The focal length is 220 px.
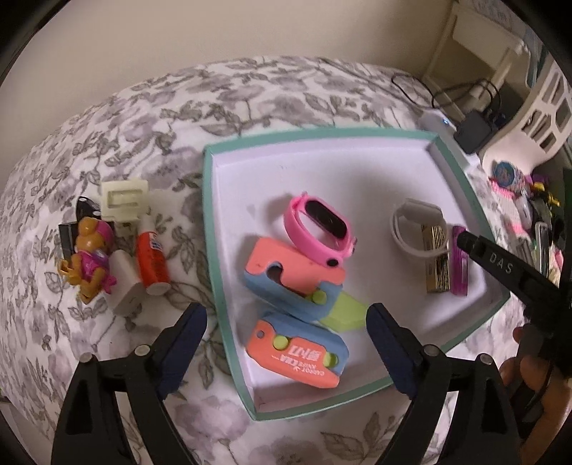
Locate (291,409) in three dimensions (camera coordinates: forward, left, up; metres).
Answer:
(0.122, -0.004, -0.113)

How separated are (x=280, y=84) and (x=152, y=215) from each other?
0.26 meters

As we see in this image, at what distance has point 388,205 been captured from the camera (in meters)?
0.20

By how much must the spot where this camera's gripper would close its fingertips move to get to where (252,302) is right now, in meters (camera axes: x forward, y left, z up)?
(0.034, 0.025, -0.009)

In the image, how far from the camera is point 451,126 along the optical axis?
0.759ft

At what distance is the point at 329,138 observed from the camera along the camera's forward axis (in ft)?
0.68

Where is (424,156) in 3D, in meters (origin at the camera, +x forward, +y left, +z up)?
(0.233, -0.186, 0.120)

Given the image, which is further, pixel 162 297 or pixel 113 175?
pixel 113 175

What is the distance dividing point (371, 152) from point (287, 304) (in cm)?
19.4

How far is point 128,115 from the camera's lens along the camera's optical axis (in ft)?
0.81

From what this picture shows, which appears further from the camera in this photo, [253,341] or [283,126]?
[283,126]

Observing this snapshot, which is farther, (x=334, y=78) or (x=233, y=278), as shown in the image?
(x=334, y=78)

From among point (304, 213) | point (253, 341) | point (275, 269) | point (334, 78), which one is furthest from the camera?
point (334, 78)

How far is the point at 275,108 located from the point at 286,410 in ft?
1.04

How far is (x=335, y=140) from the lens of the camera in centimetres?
21.0

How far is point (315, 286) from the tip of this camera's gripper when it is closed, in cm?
3.1

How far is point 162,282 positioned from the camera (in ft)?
0.49

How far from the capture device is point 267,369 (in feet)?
0.44

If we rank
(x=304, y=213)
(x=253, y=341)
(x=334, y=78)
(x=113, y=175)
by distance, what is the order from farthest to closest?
(x=334, y=78) > (x=113, y=175) > (x=304, y=213) > (x=253, y=341)

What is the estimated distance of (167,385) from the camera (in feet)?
0.19

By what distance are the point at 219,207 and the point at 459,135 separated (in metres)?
0.33

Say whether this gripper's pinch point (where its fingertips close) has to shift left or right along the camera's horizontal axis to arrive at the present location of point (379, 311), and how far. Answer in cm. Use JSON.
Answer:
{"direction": "right", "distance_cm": 4.4}

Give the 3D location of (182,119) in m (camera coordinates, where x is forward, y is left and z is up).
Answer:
(0.235, 0.137, 0.169)

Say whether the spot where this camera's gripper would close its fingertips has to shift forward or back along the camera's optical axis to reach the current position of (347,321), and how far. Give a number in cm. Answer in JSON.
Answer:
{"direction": "forward", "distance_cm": 2.0}

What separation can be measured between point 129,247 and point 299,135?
0.20 metres

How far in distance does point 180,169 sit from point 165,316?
0.15m

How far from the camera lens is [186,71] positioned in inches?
11.46
